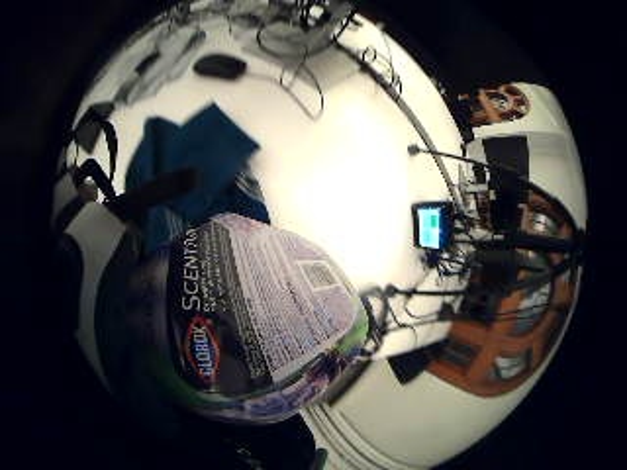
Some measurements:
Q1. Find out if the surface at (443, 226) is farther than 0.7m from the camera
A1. No

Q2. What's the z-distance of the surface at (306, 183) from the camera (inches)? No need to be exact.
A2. About 10in.

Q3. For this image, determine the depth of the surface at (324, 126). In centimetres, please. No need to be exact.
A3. It's roughly 25cm from the lens.

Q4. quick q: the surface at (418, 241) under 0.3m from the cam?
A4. No

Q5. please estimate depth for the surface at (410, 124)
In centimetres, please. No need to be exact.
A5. Close to 37cm.

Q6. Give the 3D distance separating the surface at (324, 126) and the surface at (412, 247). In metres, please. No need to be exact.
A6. About 0.38m, straight-line.

